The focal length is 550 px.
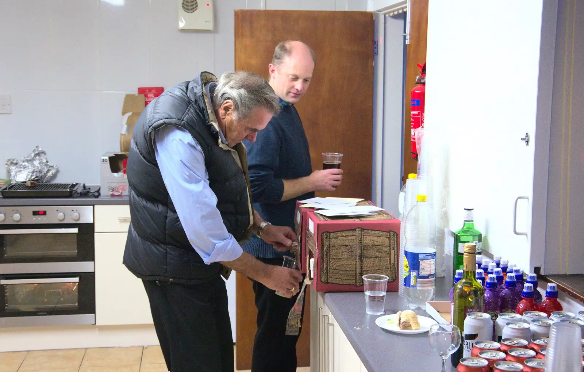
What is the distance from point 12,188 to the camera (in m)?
3.21

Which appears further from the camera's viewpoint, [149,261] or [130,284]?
[130,284]

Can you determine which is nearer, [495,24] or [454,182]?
[495,24]

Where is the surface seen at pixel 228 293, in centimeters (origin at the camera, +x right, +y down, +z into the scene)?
(-40, 67, 346)

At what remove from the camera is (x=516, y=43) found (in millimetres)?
1396

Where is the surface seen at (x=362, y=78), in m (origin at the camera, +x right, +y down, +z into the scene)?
(0.41, -0.62, 3.18)

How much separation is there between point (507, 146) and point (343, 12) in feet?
6.23

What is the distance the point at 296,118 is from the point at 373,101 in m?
1.02

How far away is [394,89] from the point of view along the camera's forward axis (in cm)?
325

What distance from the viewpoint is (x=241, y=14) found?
10.0ft

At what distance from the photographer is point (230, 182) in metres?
1.74

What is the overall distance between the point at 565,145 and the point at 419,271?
476 mm

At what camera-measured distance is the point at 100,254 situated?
325 cm

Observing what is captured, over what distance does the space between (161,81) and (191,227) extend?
2317 mm

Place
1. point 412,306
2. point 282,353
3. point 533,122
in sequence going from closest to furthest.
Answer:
point 533,122 < point 412,306 < point 282,353

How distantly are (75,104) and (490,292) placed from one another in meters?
3.13

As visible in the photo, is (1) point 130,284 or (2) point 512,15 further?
(1) point 130,284

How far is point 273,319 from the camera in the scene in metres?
2.18

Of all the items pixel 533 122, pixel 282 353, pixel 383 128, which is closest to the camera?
pixel 533 122

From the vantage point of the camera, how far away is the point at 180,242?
1732 mm

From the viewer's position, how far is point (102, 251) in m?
3.24

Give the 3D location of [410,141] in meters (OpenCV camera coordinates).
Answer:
(0.62, -0.23, 2.92)

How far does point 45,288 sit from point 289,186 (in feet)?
6.12
